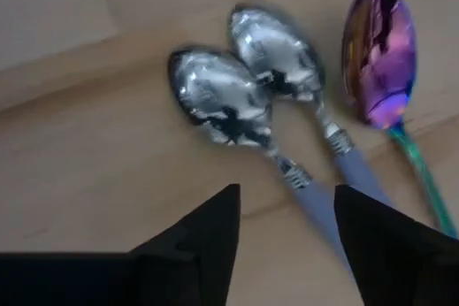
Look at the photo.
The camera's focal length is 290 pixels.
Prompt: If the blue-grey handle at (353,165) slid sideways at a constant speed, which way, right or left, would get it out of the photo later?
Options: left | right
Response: left

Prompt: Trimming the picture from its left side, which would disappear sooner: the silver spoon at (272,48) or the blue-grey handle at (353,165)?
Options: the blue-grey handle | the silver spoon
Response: the silver spoon

